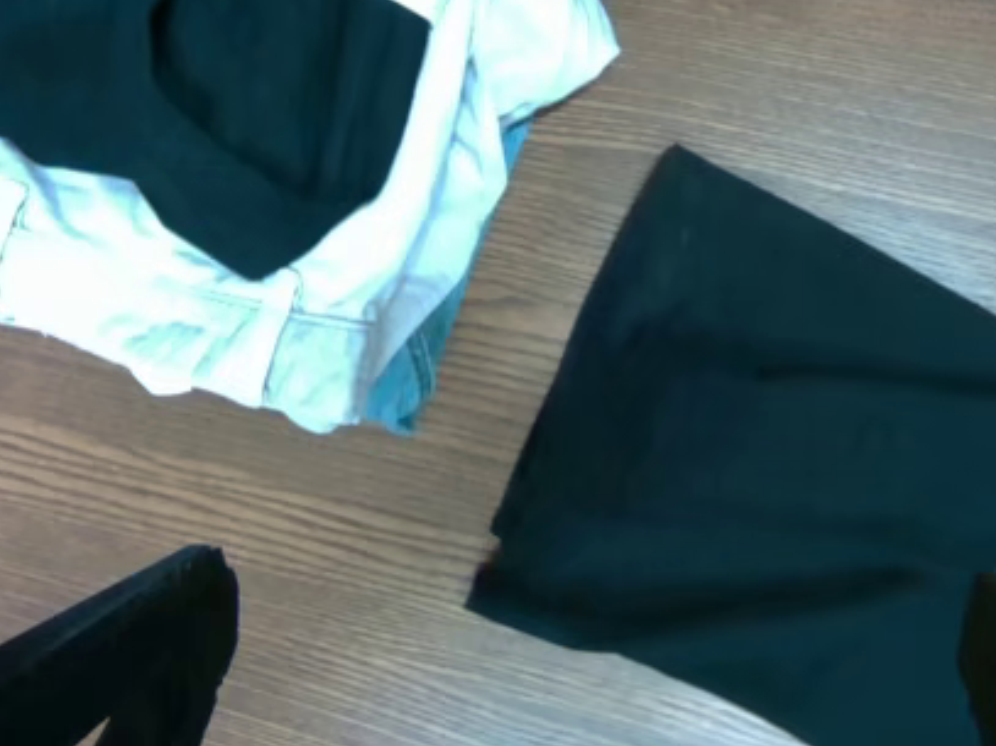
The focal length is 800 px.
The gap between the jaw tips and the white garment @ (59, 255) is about 13.3 in.
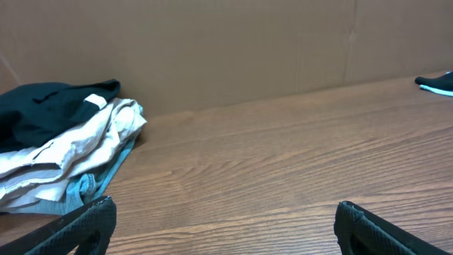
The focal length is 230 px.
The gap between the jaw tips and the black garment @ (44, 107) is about 15.2 in.
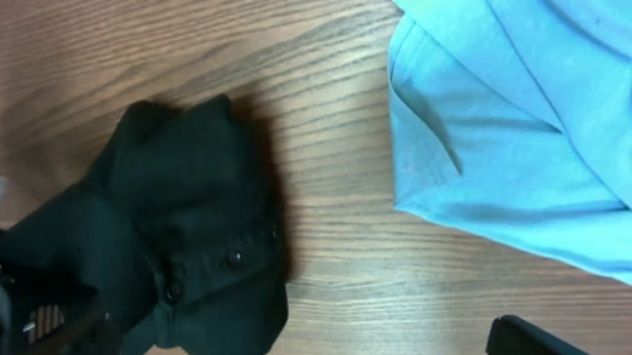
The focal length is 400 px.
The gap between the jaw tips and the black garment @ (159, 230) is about 7.9 in.
